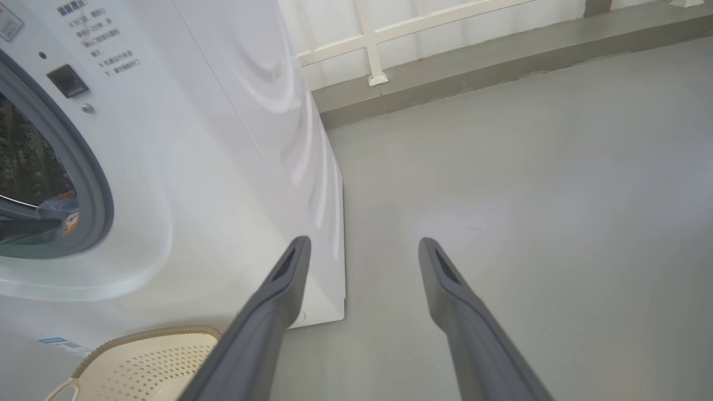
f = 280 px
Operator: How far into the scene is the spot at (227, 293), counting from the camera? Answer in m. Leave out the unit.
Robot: 0.377
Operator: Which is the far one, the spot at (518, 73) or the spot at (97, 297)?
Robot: spot at (518, 73)
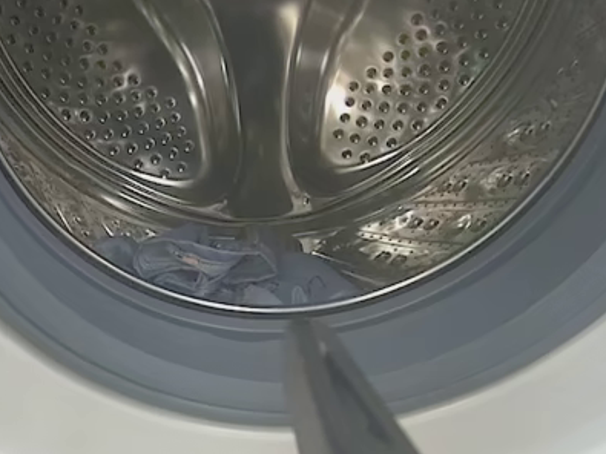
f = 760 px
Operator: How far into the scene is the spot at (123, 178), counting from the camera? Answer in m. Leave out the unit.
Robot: 0.690
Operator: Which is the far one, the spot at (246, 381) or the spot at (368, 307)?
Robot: spot at (368, 307)
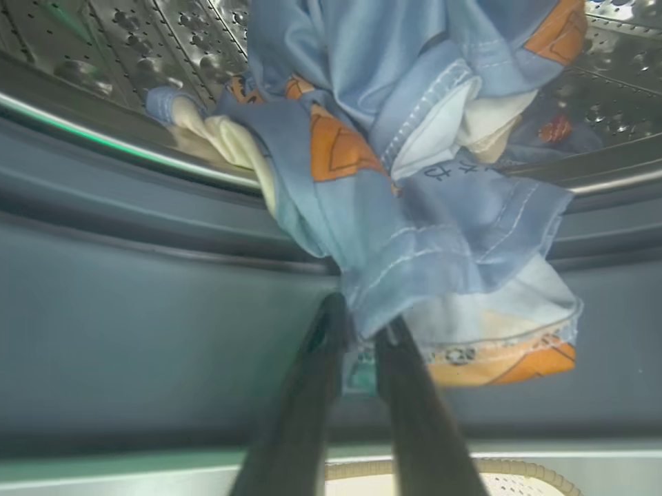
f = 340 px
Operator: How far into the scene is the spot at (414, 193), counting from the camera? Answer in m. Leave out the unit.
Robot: 0.099
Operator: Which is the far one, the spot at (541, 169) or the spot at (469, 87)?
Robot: spot at (541, 169)
